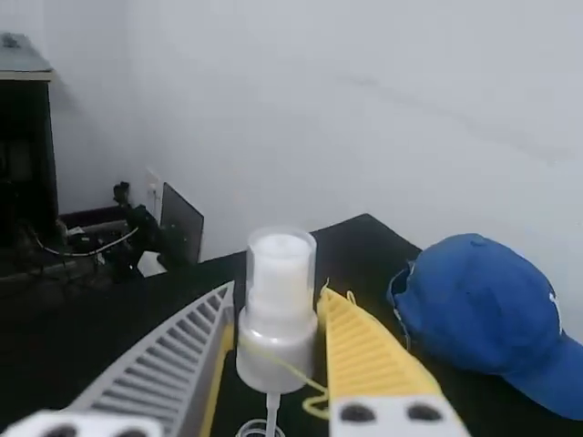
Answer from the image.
- Which is at less depth: point (437,331) or point (220,234)? Tell me briefly.
- Point (437,331).
- Is point (502,59) less than 30 cm away from where the picture was taken? (Y/N)
- N
- For this image, determine the depth of point (209,171). No need to be exact. Tell me briefly.
- About 122 cm.
- how far past point (173,39) is point (128,61), depth-wise
No need to be exact. Tell me briefly.
- About 29 cm.
- Taking depth into account, what's the distance between point (437,331) and point (220,234)? No need to be exact. Tell me briefly.
- Around 86 cm.
- distance from camera to point (255,50)? No need to be exact. Tell me briefly.
- Maybe 93 cm.
- distance from point (173,39) to point (255,50)? No need to be exact. Answer in a sentence.
- That's roughly 38 cm.
